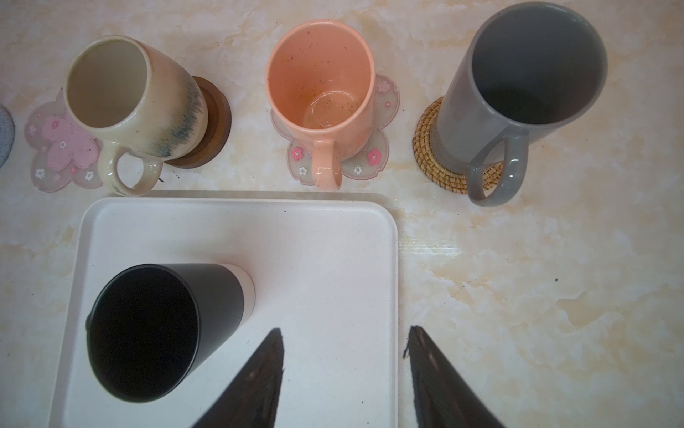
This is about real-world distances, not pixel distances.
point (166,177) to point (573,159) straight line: 46.6 centimeters
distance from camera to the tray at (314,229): 26.8 centimeters
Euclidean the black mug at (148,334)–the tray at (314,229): 16.9 centimeters
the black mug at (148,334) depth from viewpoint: 20.6 centimeters
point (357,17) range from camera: 30.1 centimeters
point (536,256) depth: 24.4 centimeters
